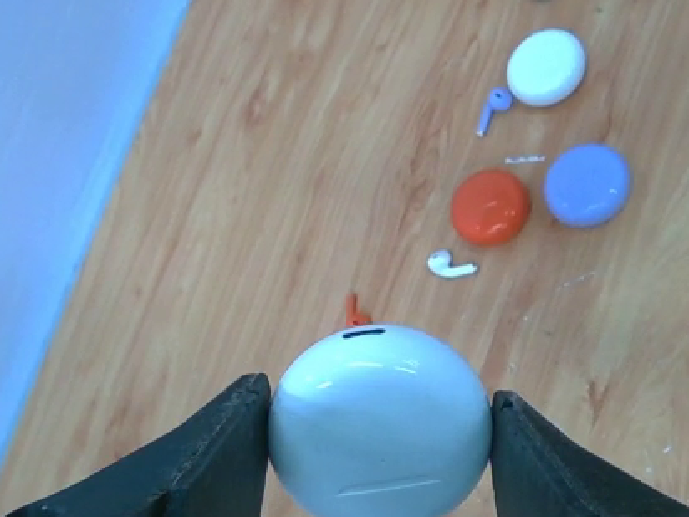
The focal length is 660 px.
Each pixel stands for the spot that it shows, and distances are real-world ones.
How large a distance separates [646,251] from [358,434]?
0.935 feet

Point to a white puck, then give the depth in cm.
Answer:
(544, 67), 40.9 cm

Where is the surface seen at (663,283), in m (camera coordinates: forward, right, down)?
(0.345, 0.174, 0.013)

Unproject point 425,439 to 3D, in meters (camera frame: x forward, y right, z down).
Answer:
(0.128, 0.016, 0.036)

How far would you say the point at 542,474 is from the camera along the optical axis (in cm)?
9.5

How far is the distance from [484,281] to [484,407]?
0.917 feet

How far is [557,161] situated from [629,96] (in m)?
0.062

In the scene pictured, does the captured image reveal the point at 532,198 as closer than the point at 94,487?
No

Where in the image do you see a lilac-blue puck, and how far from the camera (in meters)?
(584, 184), 0.370 meters

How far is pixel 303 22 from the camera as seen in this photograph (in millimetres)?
580

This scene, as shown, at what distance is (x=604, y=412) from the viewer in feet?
1.116

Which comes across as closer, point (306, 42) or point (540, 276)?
point (540, 276)

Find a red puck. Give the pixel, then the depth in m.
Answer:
(490,206), 0.398 m

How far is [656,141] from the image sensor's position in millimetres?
373

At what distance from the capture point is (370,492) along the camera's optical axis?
131 mm

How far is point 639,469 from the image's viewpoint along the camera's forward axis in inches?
12.65

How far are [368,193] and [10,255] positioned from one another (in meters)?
0.367

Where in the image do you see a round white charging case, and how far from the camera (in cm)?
(380, 429), 12.7 cm

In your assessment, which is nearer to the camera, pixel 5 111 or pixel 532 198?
pixel 532 198

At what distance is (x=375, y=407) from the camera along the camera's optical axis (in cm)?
12.7

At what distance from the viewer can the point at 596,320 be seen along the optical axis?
359mm
